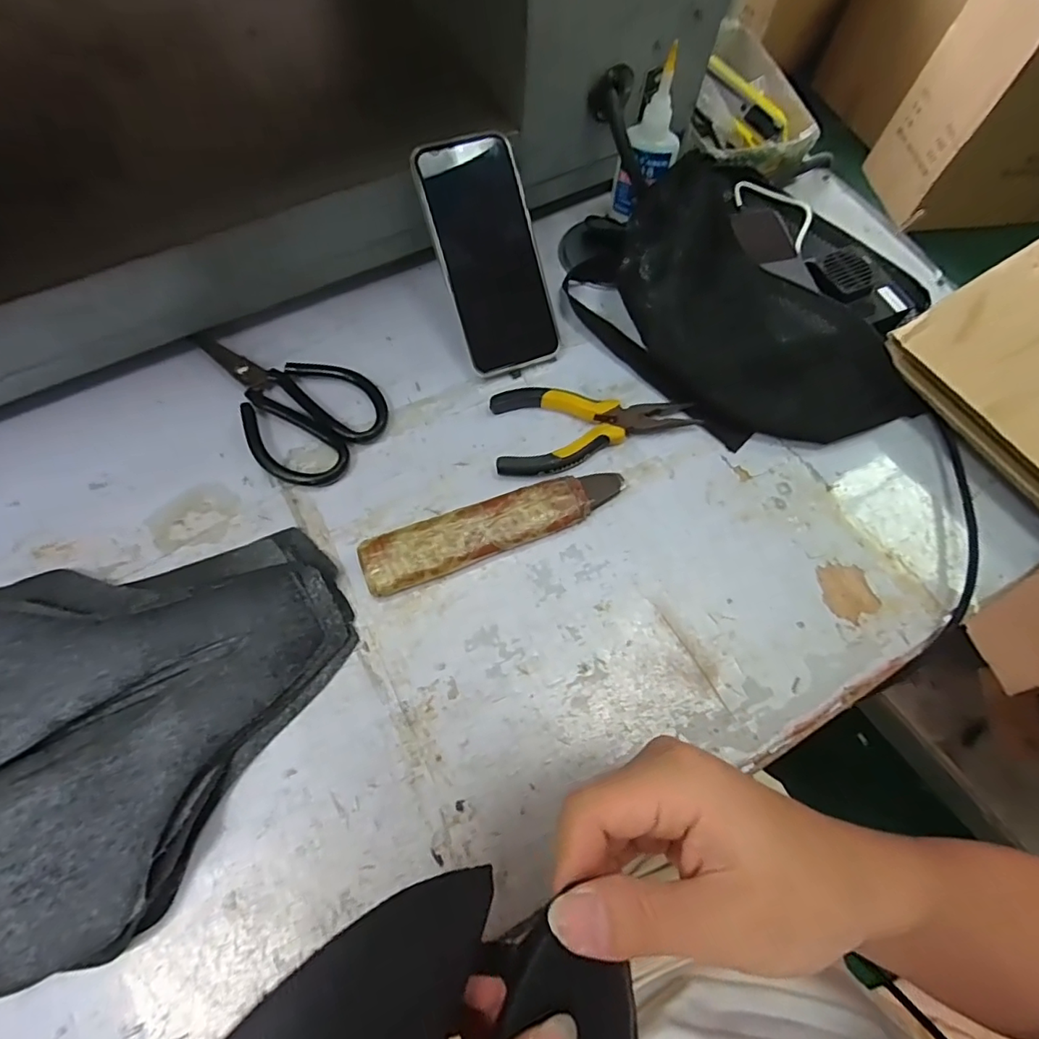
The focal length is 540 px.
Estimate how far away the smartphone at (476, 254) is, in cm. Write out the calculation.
Opposite edges: (454, 139), (519, 370)
True span across the line of sight: about 18.2 cm
Span in pixels = sqrt((519 - 454)^2 + (370 - 139)^2) = 240 px
Distance from the camera = focal length * true span / span in pixels = 540 * 18.2 / 240 = 41.0 cm
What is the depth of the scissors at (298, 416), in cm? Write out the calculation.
Opposite edges: (197, 345), (379, 388)
True span across the line of sight: about 14.1 cm
Span in pixels = sqrt((379 - 197)^2 + (388 - 345)^2) = 187 px
Distance from the camera = focal length * true span / span in pixels = 540 * 14.1 / 187 = 40.7 cm
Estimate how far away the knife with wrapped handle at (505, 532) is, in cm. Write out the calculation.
Opposite edges: (362, 574), (624, 480)
True span across the line of sight: about 19.4 cm
Span in pixels = sqrt((624 - 362)^2 + (574 - 480)^2) = 278 px
Distance from the camera = focal length * true span / span in pixels = 540 * 19.4 / 278 = 37.7 cm
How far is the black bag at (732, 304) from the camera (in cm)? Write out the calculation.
Opposite edges: (675, 163), (921, 413)
True span across the line of sight: about 26.9 cm
Span in pixels = sqrt((921 - 675)^2 + (413 - 163)^2) = 351 px
Distance from the camera = focal length * true span / span in pixels = 540 * 26.9 / 351 = 41.4 cm
